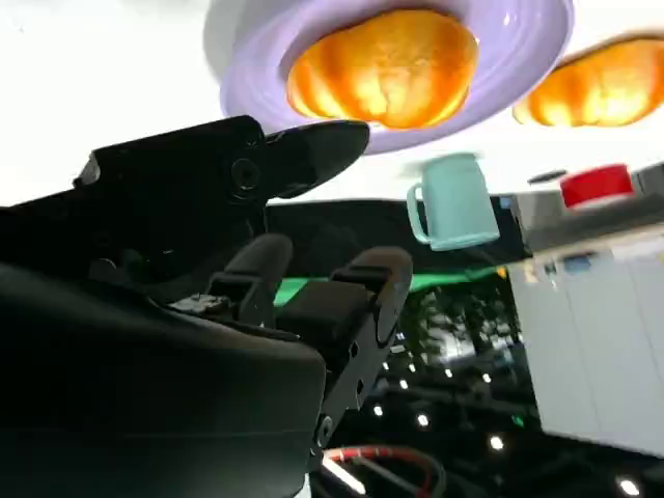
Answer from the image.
> Could you figure out which of the mug located at (x=451, y=201) and the plate located at (x=518, y=32) is farther away? Format: JSON
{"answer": "mug"}
> Estimate the camera's range to pixel (x=528, y=84). (in cm) Format: JSON
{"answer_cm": 25.5}
> If you measured from the camera, would pixel (x=214, y=83) or pixel (x=454, y=251) be closer? Format: JSON
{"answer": "pixel (x=214, y=83)"}
> Need depth of pixel (x=646, y=197) from the camera. (in cm) Format: JSON
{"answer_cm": 164.0}
> dist the mug located at (x=451, y=201) to pixel (x=440, y=355) in cm? Format: JSON
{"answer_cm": 429.7}
